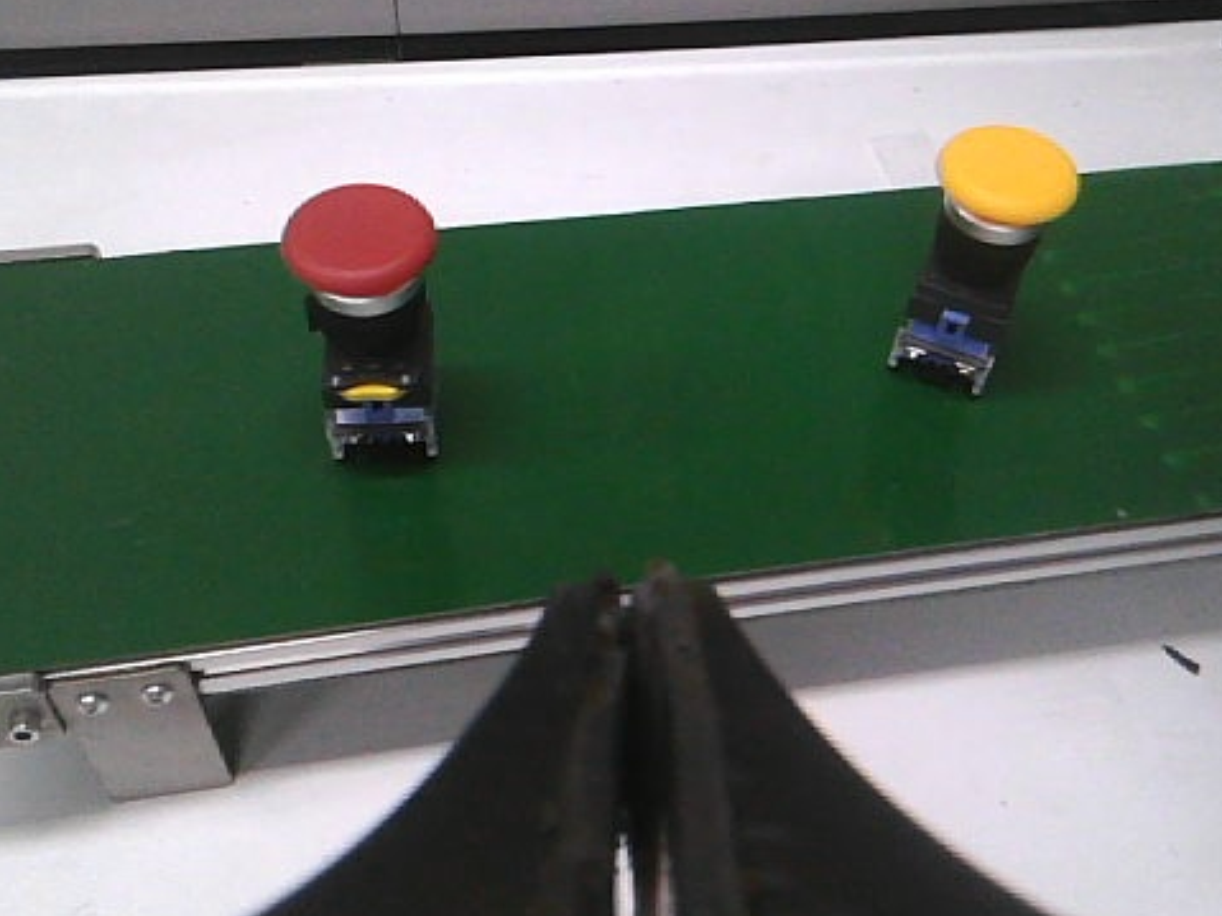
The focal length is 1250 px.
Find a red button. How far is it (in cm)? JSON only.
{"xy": [358, 241], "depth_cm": 30.4}
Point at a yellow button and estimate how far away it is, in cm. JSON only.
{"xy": [1011, 177], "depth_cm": 33.3}
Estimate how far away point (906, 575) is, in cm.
34.3
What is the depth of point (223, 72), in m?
0.578
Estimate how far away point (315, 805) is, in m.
0.358
